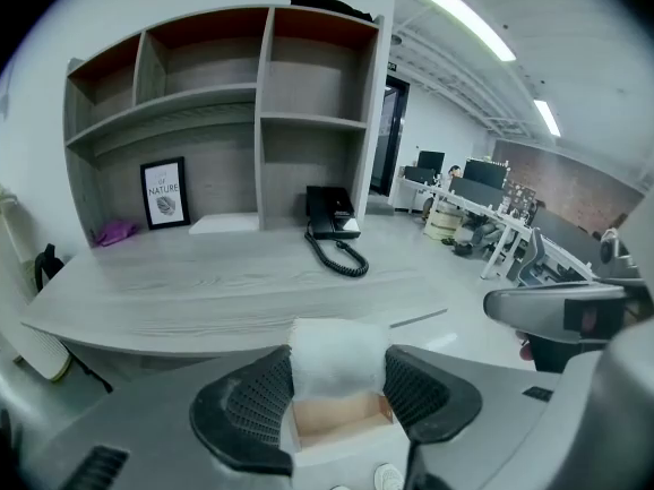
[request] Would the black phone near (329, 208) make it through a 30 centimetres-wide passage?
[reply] Yes.
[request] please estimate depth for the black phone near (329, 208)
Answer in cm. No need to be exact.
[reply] 44
